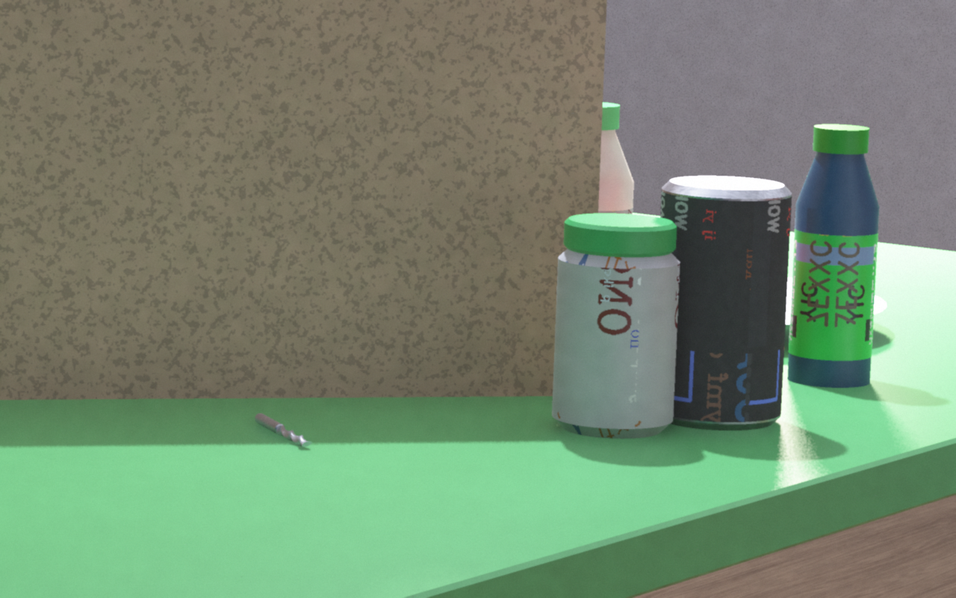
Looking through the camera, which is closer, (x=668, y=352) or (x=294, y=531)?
(x=294, y=531)

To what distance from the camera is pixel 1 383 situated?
68.67 inches

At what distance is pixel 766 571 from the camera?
4.934 meters

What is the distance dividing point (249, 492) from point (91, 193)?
258mm

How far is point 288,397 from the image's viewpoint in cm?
177.9

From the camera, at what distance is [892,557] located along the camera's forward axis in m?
5.055

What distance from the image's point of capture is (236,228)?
5.773 feet

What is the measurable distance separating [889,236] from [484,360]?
451.5 cm

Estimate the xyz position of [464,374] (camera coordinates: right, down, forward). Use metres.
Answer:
(-0.007, 0.040, 1.799)

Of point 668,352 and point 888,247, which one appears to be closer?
point 668,352

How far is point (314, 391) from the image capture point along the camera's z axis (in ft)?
5.846

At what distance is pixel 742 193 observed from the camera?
67.43 inches

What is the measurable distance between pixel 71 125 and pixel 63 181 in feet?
0.093

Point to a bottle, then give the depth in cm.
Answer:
(834, 264), 185.7 cm

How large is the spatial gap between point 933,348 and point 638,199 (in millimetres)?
4804

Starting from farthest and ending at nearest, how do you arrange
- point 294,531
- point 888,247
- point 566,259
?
point 888,247, point 566,259, point 294,531

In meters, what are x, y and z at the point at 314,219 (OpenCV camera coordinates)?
(-0.084, -0.041, 1.768)

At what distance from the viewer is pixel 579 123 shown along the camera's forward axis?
1792 mm
